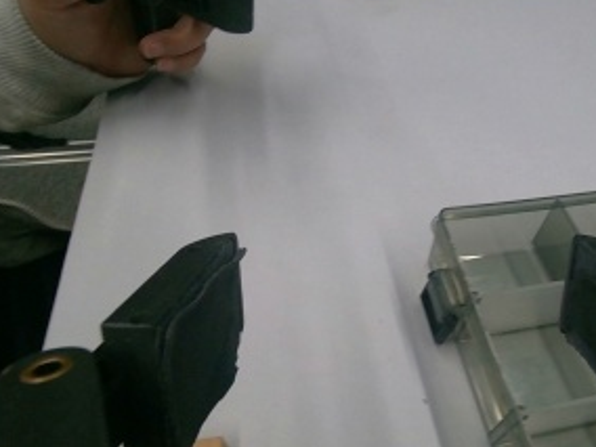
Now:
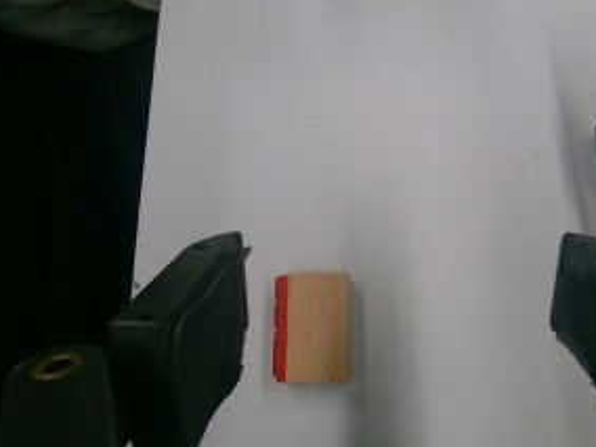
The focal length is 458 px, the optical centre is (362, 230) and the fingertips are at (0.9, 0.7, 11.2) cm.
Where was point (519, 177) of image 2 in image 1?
[367, 340]
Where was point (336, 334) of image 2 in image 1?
out of view
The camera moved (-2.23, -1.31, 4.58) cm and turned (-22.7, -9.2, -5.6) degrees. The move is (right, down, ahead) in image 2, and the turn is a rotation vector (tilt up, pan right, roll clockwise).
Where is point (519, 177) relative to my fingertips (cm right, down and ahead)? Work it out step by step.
In image 1: (367, 340)
Lens distortion: small
Without the rotation = (367, 340) rotated by (22.7, 9.2, 5.6) degrees = (440, 160)
Disparity in x = 440 - 519 = -79 px
Pixels from centre = 440 - 362 = 78 px
Depth = (focal length × move right - pixels from centre × move ahead) / disparity = (458 × (-2.23) - 78 × 4.58) / (-79) = (-1021.34 - 357.24) / (-79) = -1378.58 / (-79) = 17.5 cm
Right of the camera = (x - centre x) × depth / focal length = (519 - 362) × 17.5 / 458 = 6.0 cm
Down from the camera = (y - centre y) × depth / focal length = (177 - 230) × 17.5 / 458 = -2.0 cm
Offset = (right, down, depth) - fingertips = (6.0, -2.0, 17.5) - (0.9, 0.7, 11.2) = (5.1, -2.7, 6.3) cm
Between the fingers? no
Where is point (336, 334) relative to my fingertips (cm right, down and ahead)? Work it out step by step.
In image 1: out of view, so can't triangulate
Depth by eye ≈ 14.7 cm
Right of the camera = (x - centre x) × depth / focal length = (336 - 362) × 14.7 / 458 = -0.8 cm
Down from the camera = (y - centre y) × depth / focal length = (334 - 230) × 14.7 / 458 = 3.3 cm
Offset = (right, down, depth) - fingertips = (-0.8, 3.3, 14.7) - (0.9, 0.7, 11.2) = (-1.7, 2.6, 3.5) cm
Between the fingers? no
